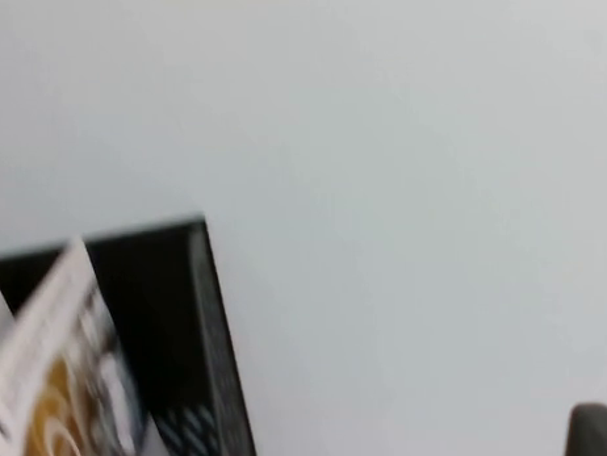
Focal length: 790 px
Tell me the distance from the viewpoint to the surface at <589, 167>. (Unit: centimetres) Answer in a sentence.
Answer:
The depth of the surface at <589, 167> is 56.7 cm.
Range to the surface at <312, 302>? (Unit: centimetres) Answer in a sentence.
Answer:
The distance from the camera to the surface at <312, 302> is 59.1 cm.
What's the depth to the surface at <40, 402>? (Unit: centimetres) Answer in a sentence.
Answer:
In this image, the depth of the surface at <40, 402> is roughly 42.5 cm.
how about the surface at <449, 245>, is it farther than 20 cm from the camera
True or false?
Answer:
True.
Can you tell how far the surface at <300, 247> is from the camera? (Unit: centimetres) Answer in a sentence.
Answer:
Looking through the camera, the surface at <300, 247> is about 58.4 cm away.
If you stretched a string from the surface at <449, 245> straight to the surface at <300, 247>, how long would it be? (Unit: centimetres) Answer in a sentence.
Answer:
The distance from the surface at <449, 245> to the surface at <300, 247> is 10.9 cm.
